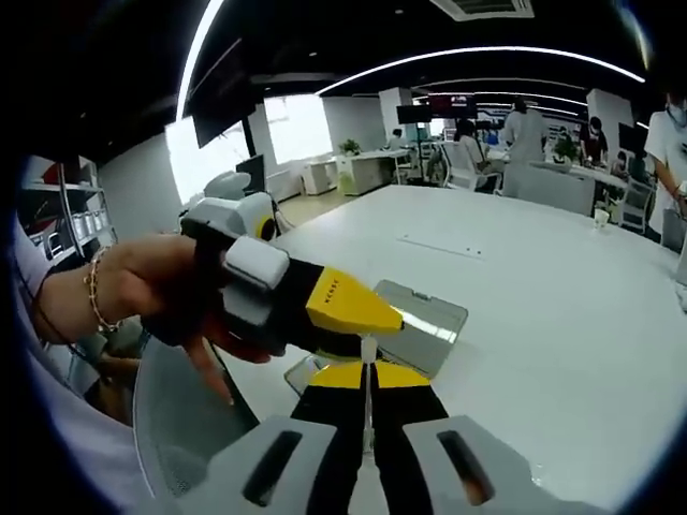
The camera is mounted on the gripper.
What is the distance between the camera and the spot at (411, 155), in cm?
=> 419.5 centimeters
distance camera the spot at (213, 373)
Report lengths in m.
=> 0.124 meters
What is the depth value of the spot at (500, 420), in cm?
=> 19.8 centimeters
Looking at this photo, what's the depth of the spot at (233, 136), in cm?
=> 345.8 centimeters
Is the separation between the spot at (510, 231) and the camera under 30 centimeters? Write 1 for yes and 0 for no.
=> 0
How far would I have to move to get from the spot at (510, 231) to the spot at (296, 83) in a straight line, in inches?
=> 211.5 inches
